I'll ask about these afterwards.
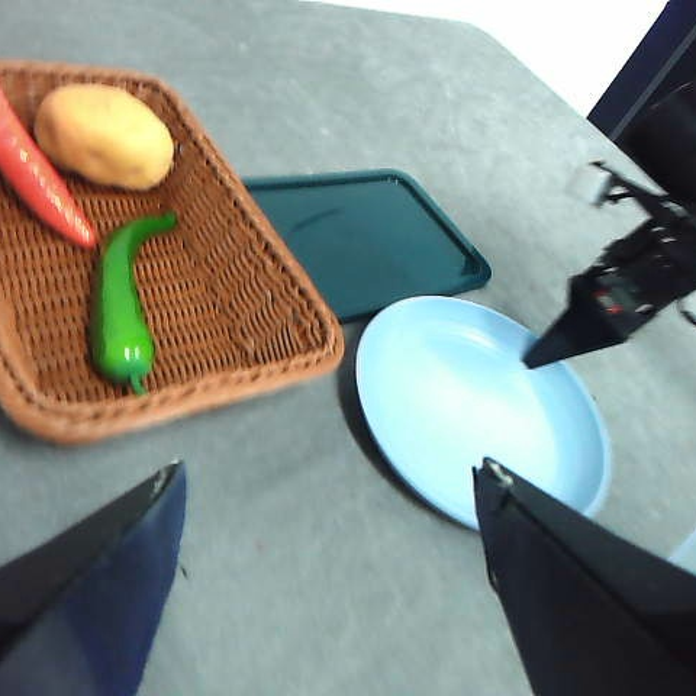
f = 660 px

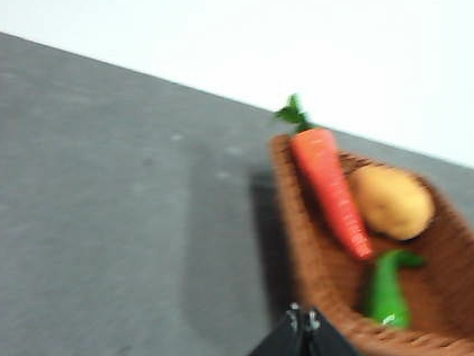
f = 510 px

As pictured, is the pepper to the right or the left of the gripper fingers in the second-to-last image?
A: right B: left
B
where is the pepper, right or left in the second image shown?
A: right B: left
A
